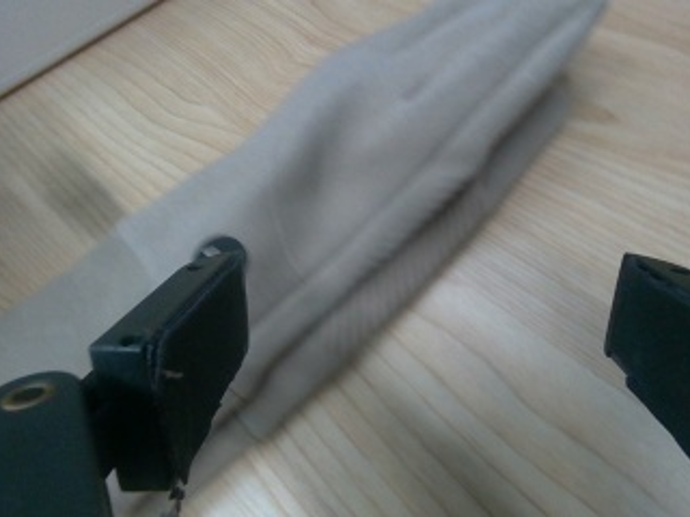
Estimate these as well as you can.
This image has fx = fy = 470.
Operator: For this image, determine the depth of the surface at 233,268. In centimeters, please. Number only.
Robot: 9.5
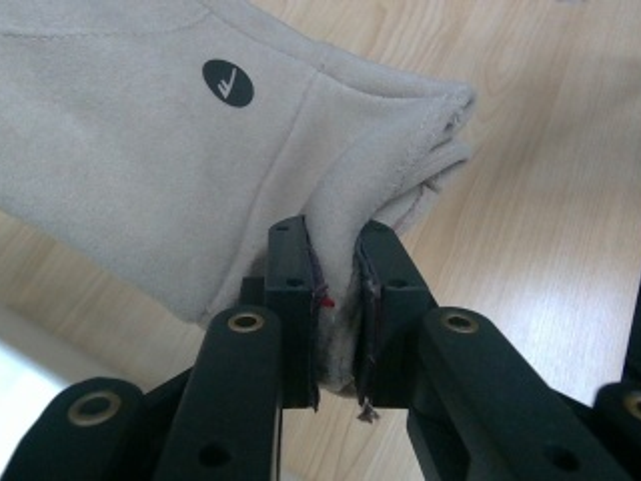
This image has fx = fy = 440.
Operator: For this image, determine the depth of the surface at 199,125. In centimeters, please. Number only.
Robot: 13.9
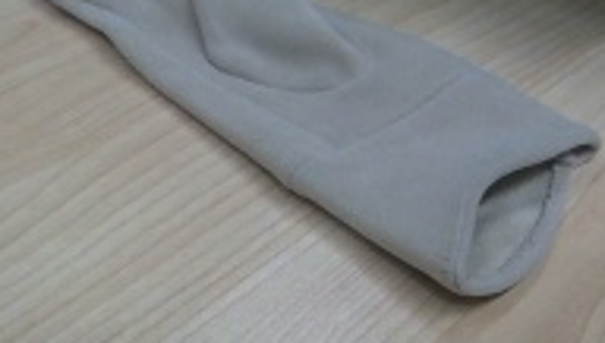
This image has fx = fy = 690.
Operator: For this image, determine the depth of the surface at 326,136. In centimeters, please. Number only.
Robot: 22.0
